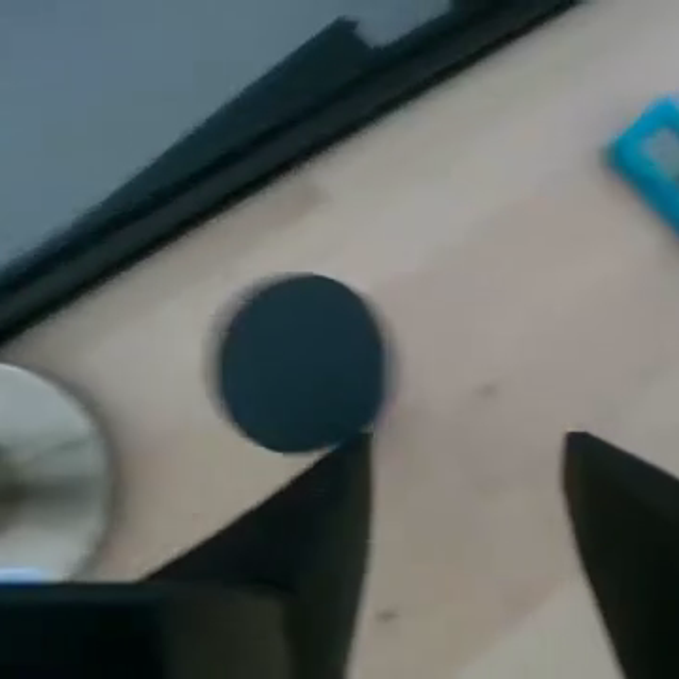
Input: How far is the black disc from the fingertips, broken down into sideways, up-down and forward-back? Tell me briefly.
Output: The move is 36 mm to the left, 4 mm up and 43 mm forward.
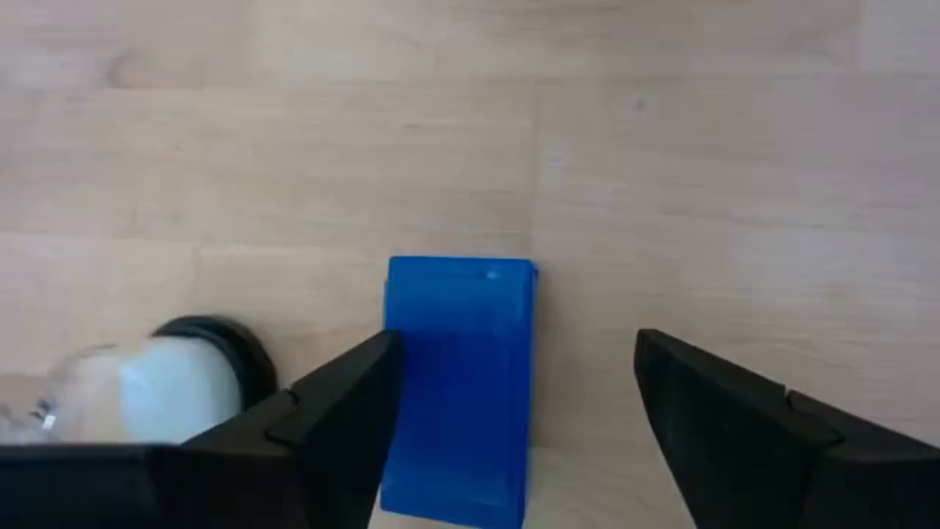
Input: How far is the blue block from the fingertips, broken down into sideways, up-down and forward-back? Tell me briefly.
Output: The move is 13 mm to the left, 12 mm up and 0 mm back.
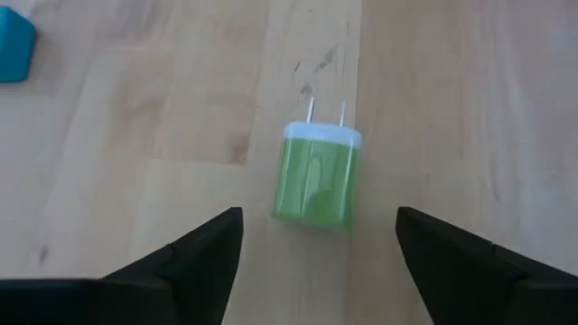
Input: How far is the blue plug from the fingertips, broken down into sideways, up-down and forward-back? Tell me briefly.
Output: The move is 153 mm to the left, 71 mm up and 70 mm forward.
